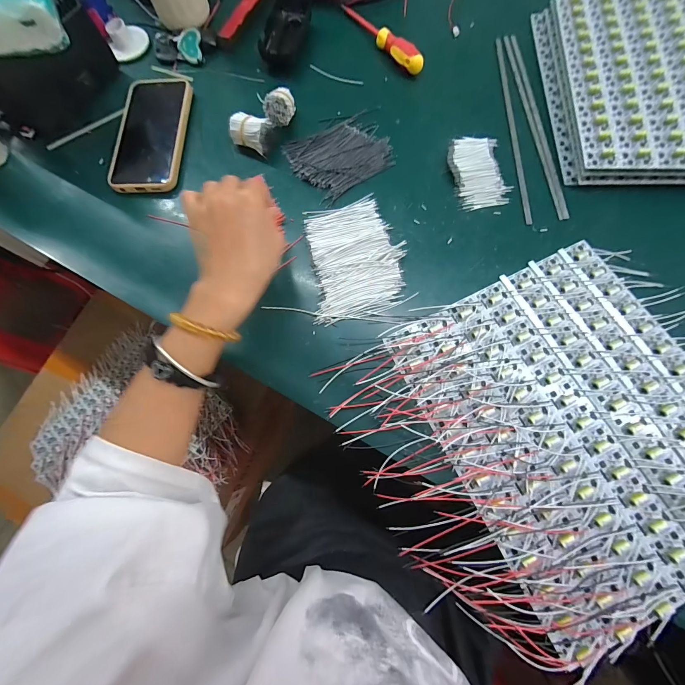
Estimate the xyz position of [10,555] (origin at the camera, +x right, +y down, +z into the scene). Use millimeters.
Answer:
(-200, 128, 190)

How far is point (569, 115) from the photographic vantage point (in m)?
0.380

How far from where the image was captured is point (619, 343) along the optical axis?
11.71 inches

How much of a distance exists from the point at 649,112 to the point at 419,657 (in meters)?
0.582

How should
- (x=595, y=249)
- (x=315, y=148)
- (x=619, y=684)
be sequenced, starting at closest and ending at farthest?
(x=595, y=249) < (x=315, y=148) < (x=619, y=684)

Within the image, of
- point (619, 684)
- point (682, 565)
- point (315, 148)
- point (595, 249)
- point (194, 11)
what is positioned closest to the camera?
point (682, 565)

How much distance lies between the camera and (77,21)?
1.240ft

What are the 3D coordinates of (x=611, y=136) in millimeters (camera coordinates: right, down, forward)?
(295, -226, 345)

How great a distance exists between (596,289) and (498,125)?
237mm

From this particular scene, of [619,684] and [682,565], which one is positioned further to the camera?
[619,684]

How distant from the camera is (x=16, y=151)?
15.69 inches

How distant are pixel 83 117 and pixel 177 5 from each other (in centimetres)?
19.8

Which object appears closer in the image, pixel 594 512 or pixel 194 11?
pixel 594 512

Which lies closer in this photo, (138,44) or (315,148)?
(315,148)

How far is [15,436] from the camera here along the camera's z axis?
0.633m

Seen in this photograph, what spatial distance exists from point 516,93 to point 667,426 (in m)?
0.421

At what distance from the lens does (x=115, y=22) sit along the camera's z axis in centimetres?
42.6

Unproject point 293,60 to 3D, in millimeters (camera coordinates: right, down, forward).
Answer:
(-68, -386, 431)

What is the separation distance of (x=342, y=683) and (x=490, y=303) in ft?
1.037

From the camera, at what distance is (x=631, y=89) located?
1.185ft

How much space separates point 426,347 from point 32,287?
1084mm

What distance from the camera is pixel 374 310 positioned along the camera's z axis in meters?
0.325

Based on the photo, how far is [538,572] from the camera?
0.828 feet
